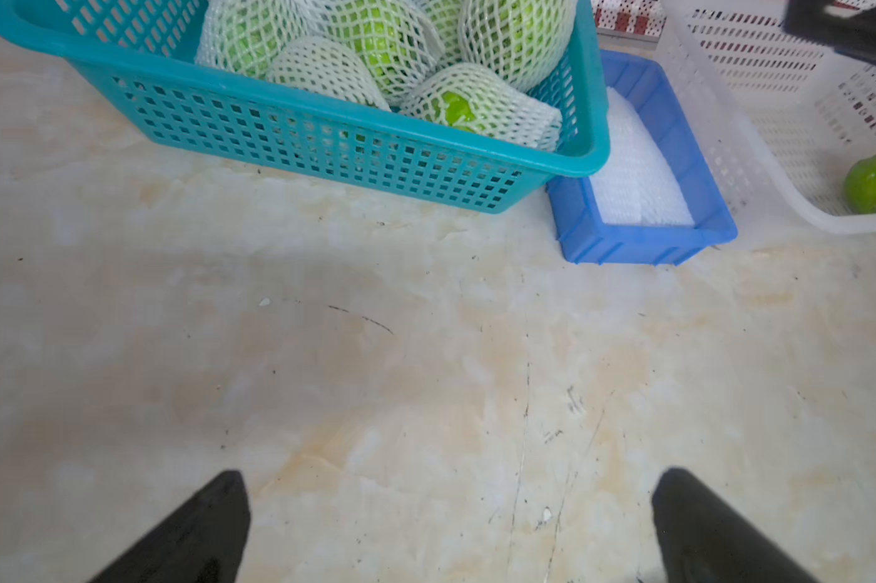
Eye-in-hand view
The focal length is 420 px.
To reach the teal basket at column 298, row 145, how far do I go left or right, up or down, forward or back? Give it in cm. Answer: Left by 10.3 cm, up by 2.1 cm, forward by 22.4 cm
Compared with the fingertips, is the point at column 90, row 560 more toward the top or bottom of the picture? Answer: Bottom
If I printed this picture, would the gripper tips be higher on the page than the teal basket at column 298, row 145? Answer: No
